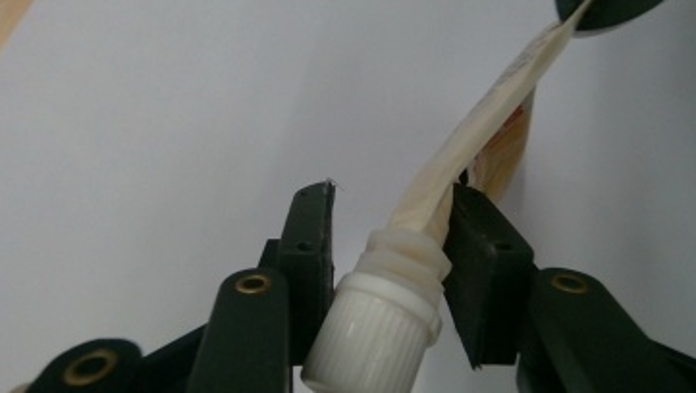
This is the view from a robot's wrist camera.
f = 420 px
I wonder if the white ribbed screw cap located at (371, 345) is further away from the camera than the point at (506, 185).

Nope

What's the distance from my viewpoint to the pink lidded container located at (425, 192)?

Not visible

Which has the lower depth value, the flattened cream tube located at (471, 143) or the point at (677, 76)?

The flattened cream tube located at (471, 143)

